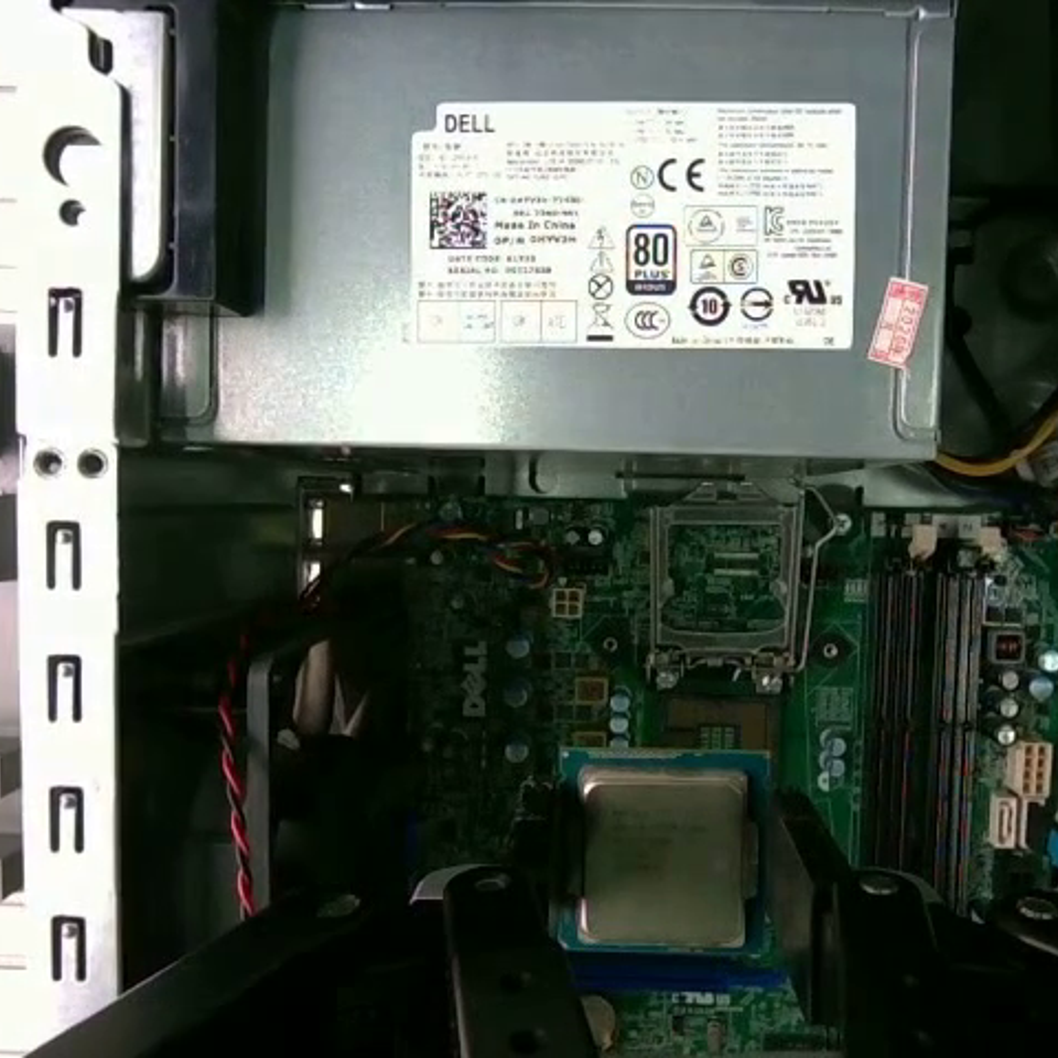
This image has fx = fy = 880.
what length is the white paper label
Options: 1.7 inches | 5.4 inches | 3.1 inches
3.1 inches

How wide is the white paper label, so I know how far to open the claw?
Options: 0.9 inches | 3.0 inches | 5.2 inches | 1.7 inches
1.7 inches

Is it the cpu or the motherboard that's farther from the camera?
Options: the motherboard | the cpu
the motherboard

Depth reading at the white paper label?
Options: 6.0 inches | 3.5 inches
6.0 inches

